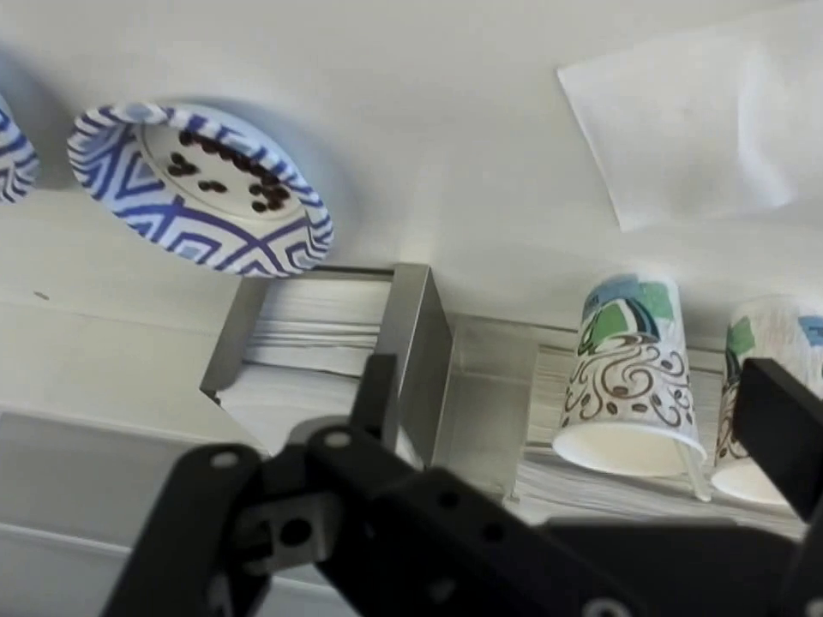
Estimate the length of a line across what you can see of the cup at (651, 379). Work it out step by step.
Real size: about 12.7 cm
Opposite edges: (630, 475), (673, 282)
Size in the image = sqrt((673 - 630)^2 + (475 - 282)^2) = 198 px
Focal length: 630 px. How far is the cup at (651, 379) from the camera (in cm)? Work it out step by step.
Distance = focal length * real size / size in the image = 630 * 12.7 / 198 = 40.4 cm
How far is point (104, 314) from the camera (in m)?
0.629
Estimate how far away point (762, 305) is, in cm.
40.6
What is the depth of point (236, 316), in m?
0.433
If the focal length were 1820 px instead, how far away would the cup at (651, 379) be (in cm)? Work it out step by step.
Distance = focal length * real size / size in the image = 1820 * 12.7 / 198 = 116.7 cm
